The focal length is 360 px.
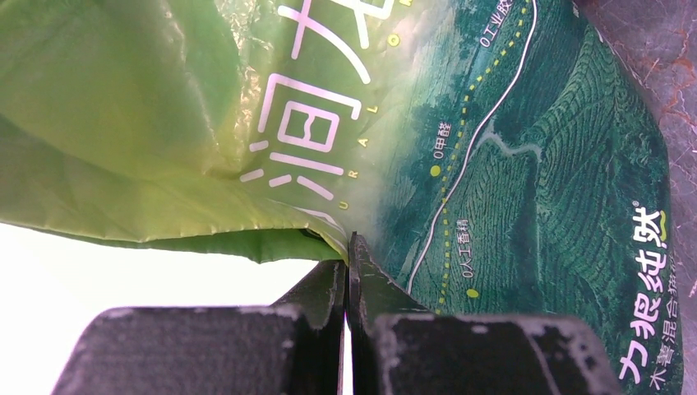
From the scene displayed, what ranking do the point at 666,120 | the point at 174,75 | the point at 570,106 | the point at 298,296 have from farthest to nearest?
the point at 666,120
the point at 570,106
the point at 174,75
the point at 298,296

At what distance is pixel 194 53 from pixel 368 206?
93 mm

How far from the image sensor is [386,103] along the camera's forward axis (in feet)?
0.500

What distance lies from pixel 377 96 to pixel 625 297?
0.144m

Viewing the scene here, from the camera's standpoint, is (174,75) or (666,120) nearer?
(174,75)

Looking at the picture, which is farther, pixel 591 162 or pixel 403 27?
pixel 591 162

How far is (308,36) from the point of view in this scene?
0.140 metres

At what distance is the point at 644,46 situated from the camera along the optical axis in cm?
21.0

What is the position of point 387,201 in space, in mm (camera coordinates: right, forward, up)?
(14, 154, -1)

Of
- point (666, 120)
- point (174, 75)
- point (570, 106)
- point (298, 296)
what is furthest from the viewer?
point (666, 120)

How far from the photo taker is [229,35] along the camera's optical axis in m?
0.138

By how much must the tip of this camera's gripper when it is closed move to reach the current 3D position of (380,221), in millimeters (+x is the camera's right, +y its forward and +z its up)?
(13, 4, 9)

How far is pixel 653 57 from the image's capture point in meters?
0.208

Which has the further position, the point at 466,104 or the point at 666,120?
the point at 666,120

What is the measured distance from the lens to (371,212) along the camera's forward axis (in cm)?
15.3

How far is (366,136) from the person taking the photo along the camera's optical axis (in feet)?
0.500

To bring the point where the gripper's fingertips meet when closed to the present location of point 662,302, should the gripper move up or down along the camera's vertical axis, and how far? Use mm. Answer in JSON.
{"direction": "down", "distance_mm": 30}

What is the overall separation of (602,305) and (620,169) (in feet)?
0.223

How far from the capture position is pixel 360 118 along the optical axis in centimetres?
15.1

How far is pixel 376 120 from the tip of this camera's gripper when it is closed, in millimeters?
53

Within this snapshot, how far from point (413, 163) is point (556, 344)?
12.6cm

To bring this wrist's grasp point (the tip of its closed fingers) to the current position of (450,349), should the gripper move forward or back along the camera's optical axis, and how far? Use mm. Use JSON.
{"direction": "back", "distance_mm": 118}

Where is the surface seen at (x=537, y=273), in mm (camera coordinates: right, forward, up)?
(84, 161, -34)

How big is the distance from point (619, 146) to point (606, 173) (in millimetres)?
17

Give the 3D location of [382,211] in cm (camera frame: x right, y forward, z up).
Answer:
(1.2, 15.4, -0.6)

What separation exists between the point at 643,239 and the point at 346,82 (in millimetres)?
158

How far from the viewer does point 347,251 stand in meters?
0.125
